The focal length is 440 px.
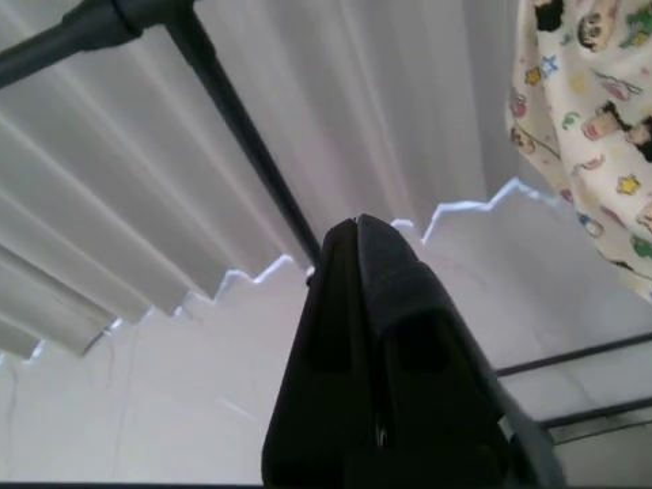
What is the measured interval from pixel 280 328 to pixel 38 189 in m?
0.799

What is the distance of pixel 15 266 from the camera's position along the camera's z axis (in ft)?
4.574

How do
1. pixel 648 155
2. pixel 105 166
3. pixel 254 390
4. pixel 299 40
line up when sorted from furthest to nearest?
pixel 254 390
pixel 105 166
pixel 299 40
pixel 648 155

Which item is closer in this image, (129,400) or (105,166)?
(105,166)

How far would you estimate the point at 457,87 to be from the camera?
110.5 cm

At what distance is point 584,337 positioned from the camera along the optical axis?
43.96 inches

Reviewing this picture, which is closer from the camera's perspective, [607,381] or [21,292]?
[607,381]

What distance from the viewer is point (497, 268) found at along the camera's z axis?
1305 millimetres

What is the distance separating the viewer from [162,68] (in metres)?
0.964

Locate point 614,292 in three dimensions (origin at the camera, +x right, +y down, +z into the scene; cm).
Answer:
(75.6, 12.6, 115.5)

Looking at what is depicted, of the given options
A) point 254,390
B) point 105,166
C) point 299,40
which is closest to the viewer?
point 299,40

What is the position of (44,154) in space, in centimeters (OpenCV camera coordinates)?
(-70.4, -22.6, 108.6)

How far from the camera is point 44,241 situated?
131.7 centimetres

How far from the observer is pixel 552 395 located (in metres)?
1.067

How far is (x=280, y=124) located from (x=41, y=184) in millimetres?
662

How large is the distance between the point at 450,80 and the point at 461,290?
1.916ft

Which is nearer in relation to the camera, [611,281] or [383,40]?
[383,40]

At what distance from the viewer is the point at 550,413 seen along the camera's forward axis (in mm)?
1046

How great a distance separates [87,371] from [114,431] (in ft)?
0.956

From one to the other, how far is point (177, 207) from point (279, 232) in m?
0.316

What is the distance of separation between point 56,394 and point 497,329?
4.974ft

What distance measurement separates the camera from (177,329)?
1.563 m

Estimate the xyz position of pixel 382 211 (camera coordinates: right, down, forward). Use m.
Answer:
(0.180, -0.107, 1.414)
